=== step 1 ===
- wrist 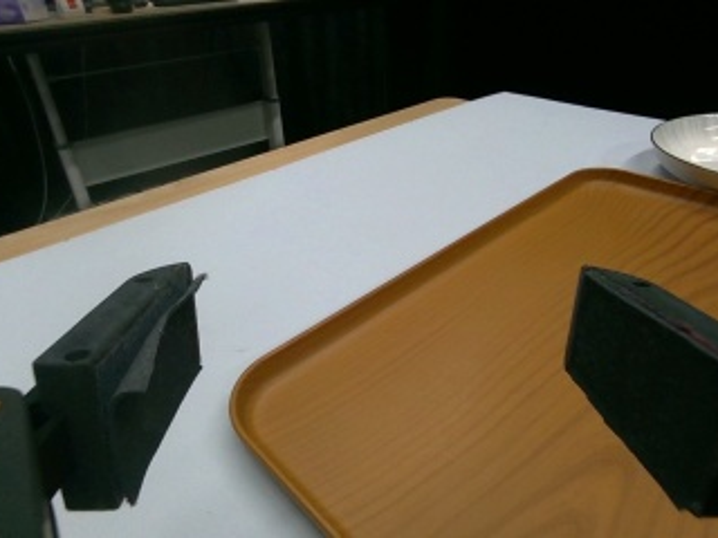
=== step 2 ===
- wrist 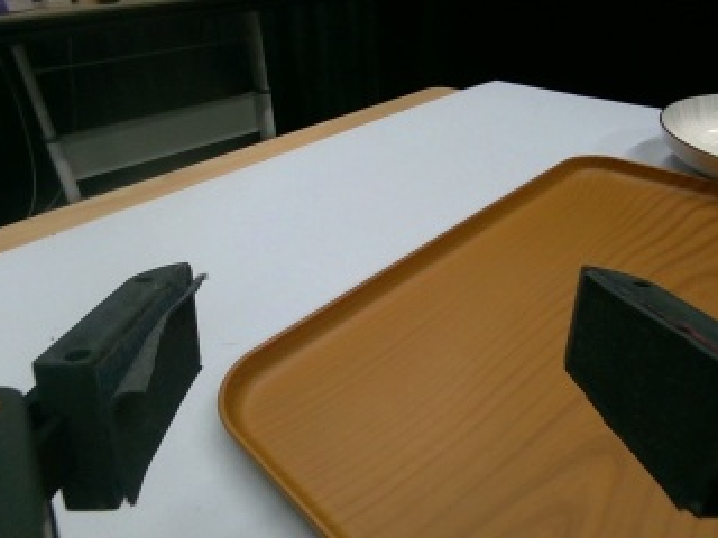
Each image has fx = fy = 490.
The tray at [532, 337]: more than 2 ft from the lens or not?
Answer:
No.
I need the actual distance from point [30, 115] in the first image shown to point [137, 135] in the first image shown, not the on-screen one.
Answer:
About 1.0 ft.
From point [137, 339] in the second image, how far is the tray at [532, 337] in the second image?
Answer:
About 0.7 ft.
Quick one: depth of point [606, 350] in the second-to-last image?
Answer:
About 0.3 ft.
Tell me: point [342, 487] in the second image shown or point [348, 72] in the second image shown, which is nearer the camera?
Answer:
Point [342, 487] in the second image shown.
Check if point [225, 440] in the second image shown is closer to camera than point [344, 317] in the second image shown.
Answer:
Yes.
